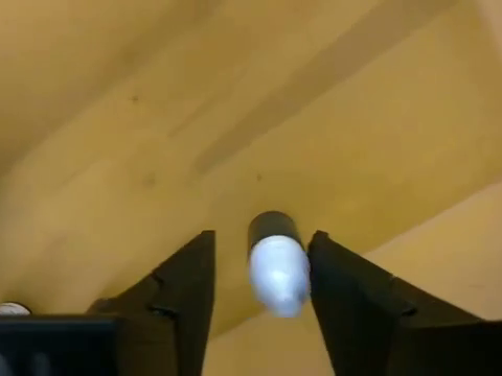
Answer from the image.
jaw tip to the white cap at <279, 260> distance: 1.4cm
